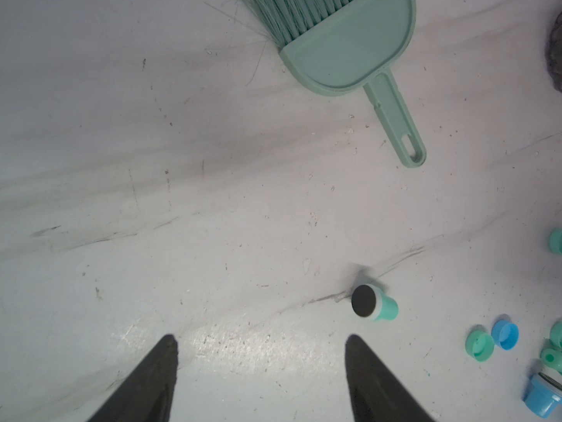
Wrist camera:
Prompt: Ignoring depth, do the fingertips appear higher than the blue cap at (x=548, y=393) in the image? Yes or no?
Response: Yes

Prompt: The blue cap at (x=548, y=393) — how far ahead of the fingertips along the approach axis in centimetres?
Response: ~10 centimeters

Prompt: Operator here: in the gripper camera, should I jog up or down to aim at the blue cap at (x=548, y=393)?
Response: Down

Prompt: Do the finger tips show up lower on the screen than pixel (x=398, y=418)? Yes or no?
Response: No

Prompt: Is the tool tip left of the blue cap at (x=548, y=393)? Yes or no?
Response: Yes

